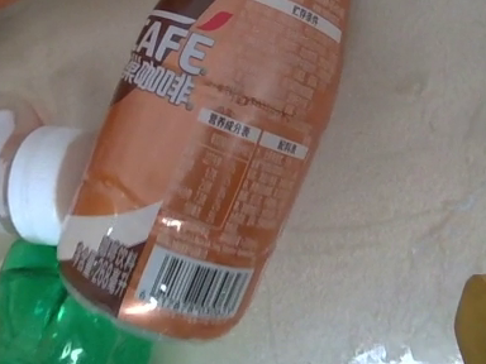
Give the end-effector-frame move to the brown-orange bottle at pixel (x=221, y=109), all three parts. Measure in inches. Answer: Right by 0.1 inches, up by 0.9 inches, forward by 1.4 inches.
